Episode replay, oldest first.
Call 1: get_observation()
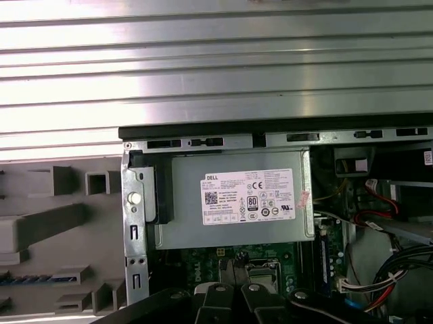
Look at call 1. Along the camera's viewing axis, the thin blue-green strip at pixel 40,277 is 356 mm out.
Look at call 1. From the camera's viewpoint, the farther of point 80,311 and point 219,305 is point 80,311.
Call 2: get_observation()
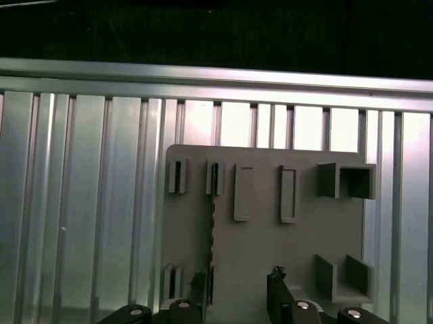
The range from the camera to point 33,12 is 1092 mm.
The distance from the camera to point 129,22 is 1095 mm.
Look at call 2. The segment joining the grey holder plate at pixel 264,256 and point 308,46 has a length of 1056 mm.
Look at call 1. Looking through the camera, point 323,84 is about 389 mm away.
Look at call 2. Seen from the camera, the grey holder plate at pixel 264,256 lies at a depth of 278 mm.
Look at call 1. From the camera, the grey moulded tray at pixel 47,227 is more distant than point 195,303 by 179 mm.
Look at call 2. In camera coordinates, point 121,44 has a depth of 1091 mm.
